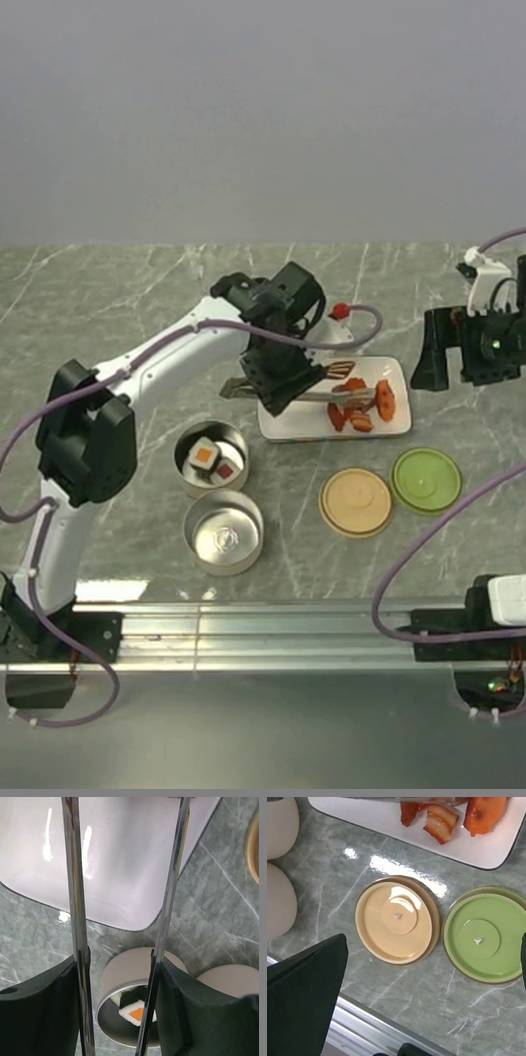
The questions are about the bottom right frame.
<question>When you look at this photo, can you tell me which of the two, pixel (x=309, y=912) or the green lid at (x=489, y=934), is positioned farther away from the camera that took it?</question>
<answer>pixel (x=309, y=912)</answer>
<question>Would pixel (x=366, y=808) be farther from the viewpoint than pixel (x=300, y=974)? (yes/no)</question>
<answer>yes</answer>
<question>Which is the closer of the two, pixel (x=312, y=841) or pixel (x=323, y=1041)?</question>
<answer>pixel (x=323, y=1041)</answer>
